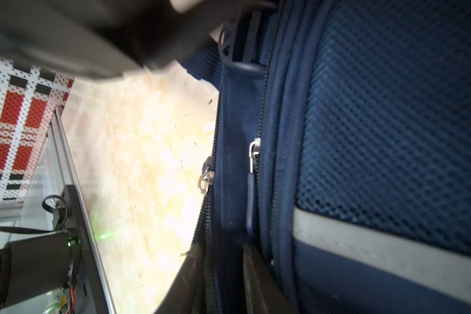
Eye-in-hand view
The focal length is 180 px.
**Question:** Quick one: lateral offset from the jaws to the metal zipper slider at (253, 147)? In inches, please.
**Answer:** Roughly 0.7 in to the right.

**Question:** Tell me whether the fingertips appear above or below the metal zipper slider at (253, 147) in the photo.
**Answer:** In the photo, the fingertips are below the metal zipper slider at (253, 147).

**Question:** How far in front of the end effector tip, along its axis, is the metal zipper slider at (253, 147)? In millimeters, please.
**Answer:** About 23 mm, forward only.

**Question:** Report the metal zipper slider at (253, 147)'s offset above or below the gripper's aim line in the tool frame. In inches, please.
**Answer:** It's 2.0 in up in the gripper's frame.

